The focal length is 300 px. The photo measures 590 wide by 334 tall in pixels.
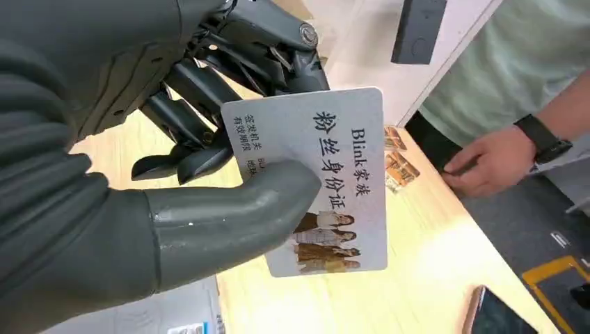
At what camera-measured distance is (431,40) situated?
33.3cm

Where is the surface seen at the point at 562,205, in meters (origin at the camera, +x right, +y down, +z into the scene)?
(1.981, 0.276, 2.209)

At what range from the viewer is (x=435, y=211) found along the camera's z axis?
406 millimetres

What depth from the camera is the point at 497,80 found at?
1.556 ft

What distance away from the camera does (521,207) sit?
1.970 metres

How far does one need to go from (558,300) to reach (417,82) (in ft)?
5.573

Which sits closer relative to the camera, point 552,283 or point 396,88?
point 396,88

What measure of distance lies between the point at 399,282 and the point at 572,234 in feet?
7.963

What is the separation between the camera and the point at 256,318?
0.233 m

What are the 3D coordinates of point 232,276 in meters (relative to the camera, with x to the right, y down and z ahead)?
(-0.051, 0.089, 0.247)

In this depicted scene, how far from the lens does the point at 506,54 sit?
455mm

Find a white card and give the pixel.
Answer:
[327,181]

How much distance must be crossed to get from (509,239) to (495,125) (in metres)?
1.520

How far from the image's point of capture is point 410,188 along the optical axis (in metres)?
0.420

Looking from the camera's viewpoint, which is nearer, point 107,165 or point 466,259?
point 107,165

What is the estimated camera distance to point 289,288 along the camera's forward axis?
260mm

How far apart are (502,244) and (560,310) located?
35.6cm

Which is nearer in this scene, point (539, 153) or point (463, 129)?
point (539, 153)
